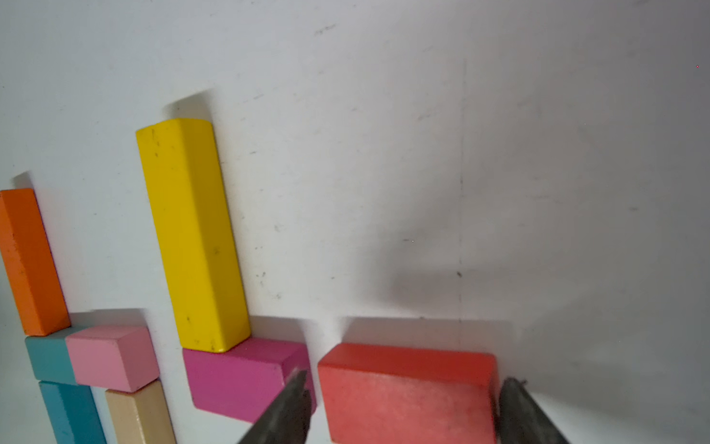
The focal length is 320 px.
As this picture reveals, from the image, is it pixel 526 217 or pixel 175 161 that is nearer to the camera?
pixel 526 217

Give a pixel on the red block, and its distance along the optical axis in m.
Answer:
[410, 403], 0.099 m

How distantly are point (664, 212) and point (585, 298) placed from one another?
0.028 m

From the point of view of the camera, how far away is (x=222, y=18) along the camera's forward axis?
13.0 centimetres

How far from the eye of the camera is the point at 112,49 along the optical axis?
168 millimetres

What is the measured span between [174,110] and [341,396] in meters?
0.133

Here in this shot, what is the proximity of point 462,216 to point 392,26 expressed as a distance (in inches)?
2.29

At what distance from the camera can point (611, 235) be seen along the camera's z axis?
0.255ft

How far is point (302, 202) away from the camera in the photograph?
127mm

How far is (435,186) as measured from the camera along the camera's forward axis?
0.325ft

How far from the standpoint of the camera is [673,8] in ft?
0.209

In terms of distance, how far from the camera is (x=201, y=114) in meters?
0.145

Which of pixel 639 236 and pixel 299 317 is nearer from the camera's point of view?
pixel 639 236

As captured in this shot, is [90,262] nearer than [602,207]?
No

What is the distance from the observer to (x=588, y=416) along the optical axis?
0.291 feet

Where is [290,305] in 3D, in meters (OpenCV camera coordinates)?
(-0.026, 0.032, 0.141)

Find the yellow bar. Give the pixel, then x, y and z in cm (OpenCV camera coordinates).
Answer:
[192,235], at (-6.4, 0.5, 14.0)

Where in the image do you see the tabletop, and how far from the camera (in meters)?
(581, 124), 0.077 meters

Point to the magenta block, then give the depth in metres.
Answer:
(236,385), 0.144 metres

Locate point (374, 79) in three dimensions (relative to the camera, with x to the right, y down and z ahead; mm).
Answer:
(7, -43, 102)

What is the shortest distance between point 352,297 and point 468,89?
0.078 metres
